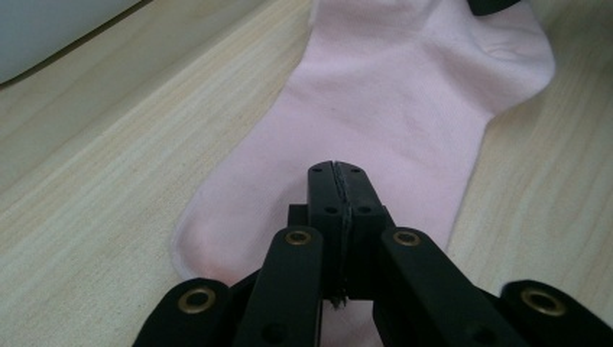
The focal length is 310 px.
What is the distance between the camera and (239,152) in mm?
121

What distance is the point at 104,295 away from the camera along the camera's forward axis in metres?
0.098

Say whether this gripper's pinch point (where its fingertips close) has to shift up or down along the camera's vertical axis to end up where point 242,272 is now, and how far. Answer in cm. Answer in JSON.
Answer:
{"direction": "down", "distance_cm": 2.4}

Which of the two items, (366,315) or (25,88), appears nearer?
(366,315)

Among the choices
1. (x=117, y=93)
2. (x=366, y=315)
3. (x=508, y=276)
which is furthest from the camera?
(x=117, y=93)

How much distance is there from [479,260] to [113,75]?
0.162 metres

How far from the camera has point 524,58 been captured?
0.139 metres

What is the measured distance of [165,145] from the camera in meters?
0.121

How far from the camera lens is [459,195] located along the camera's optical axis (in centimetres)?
12.0

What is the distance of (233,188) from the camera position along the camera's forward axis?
114 millimetres

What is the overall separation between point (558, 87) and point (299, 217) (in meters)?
0.147

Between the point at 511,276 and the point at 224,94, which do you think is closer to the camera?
the point at 511,276

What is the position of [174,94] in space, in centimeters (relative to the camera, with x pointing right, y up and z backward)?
(-5.5, 3.3, -13.0)

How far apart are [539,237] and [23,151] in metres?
0.195

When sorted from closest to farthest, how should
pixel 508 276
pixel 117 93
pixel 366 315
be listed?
pixel 366 315, pixel 508 276, pixel 117 93

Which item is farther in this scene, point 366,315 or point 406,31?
point 406,31

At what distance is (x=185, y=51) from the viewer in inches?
5.51

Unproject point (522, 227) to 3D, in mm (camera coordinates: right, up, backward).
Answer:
(82, -21, -117)

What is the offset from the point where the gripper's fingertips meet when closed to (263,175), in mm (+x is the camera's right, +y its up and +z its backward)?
(-26, 6, -2)

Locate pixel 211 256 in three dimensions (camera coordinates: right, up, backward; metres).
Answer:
(-0.031, -0.028, -0.104)

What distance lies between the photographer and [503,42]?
0.145 meters

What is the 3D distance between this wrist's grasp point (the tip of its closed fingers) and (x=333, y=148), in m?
0.016

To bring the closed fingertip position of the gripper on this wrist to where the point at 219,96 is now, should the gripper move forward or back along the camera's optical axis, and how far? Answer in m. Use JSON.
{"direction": "forward", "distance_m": 0.019}

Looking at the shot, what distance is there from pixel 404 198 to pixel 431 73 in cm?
5.6

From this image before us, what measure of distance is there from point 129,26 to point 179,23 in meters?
0.023

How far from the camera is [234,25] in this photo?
5.83 inches

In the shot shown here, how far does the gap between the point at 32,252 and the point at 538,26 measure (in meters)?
0.234
